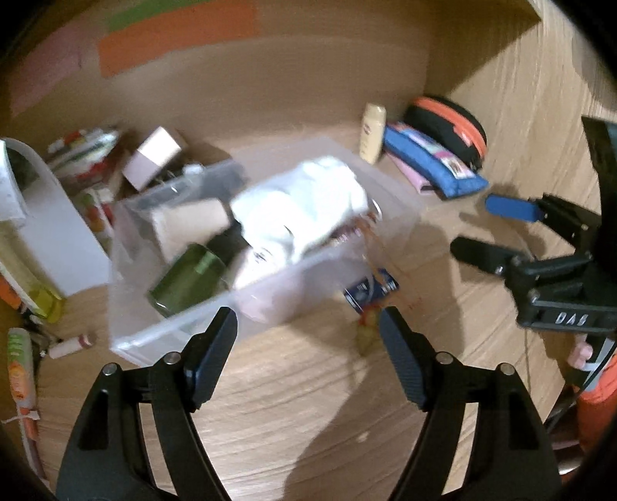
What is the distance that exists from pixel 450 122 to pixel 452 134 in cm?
1.9

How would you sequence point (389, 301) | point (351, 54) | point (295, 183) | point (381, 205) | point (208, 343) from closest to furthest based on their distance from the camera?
1. point (208, 343)
2. point (295, 183)
3. point (389, 301)
4. point (381, 205)
5. point (351, 54)

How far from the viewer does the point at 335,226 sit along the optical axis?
160mm

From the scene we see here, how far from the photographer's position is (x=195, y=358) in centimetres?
6.9

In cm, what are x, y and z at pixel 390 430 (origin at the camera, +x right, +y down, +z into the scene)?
(6.1, 13.4, 13.0)

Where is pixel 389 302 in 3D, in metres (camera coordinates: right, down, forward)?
(0.074, 0.049, 0.206)

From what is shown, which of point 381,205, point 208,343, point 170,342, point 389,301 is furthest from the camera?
point 381,205

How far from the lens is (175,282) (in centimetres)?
13.1

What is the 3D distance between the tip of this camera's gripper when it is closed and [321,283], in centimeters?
4.8

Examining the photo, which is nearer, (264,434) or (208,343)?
(208,343)

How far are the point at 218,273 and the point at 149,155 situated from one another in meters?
0.169

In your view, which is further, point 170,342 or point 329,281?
point 329,281

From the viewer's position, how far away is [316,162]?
0.616ft

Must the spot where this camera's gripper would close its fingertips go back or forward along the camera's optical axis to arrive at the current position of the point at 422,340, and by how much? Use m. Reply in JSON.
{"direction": "back", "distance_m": 0.051}

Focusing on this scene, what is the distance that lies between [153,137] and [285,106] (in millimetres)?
189

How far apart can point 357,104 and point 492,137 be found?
23.2 centimetres

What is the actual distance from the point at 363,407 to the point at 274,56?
1.288ft

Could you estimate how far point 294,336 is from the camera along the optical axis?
185 mm

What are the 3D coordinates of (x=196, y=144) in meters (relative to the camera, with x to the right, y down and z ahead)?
(-0.156, -0.145, 0.279)

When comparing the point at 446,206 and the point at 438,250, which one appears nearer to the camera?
the point at 438,250

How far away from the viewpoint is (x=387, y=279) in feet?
0.702

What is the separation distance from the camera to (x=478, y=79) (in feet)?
0.750

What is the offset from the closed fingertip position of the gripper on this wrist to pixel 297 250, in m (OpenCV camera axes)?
(-0.007, -0.034, 0.029)

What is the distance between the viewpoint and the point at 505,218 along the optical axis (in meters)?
0.292

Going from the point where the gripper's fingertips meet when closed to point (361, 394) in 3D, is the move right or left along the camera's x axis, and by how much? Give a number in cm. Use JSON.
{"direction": "right", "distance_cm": 4.0}

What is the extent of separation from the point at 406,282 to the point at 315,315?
0.316ft

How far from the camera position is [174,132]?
0.234 metres
